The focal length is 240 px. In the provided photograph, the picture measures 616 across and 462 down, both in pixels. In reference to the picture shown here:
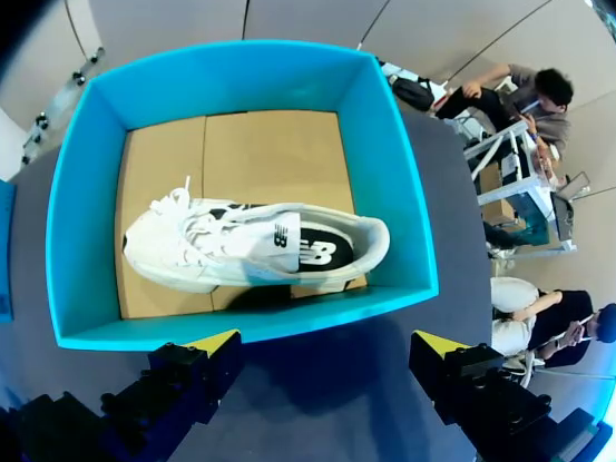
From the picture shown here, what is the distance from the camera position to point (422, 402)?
30.3cm

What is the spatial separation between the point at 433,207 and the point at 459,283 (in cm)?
15.2

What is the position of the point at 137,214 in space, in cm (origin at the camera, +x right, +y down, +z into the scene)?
(-23.8, -2.8, 26.4)

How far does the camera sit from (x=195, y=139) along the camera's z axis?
300 mm

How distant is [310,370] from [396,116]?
333 millimetres

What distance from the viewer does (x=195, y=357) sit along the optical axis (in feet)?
0.220

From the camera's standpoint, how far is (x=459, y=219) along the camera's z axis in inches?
15.61

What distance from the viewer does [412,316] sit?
0.329 metres

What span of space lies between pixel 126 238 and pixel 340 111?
352mm

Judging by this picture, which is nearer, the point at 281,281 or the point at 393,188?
the point at 281,281

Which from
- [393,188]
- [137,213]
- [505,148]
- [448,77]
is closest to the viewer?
[393,188]

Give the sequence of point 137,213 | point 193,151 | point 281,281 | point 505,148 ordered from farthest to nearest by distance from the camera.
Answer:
1. point 505,148
2. point 193,151
3. point 137,213
4. point 281,281

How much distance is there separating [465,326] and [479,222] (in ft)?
0.750

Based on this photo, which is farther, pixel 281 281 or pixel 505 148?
pixel 505 148

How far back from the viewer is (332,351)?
0.292m

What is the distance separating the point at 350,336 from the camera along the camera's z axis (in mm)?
301

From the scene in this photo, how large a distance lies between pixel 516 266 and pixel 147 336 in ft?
6.728

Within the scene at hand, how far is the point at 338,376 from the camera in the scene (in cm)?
28.5

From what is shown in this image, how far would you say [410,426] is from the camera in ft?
0.945

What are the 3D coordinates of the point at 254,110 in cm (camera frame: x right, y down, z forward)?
(-8.6, -18.8, 32.6)

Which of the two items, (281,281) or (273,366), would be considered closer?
(281,281)

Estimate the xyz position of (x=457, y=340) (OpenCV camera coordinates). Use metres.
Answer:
(0.280, 0.203, 0.342)

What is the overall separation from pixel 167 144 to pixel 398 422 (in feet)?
1.939
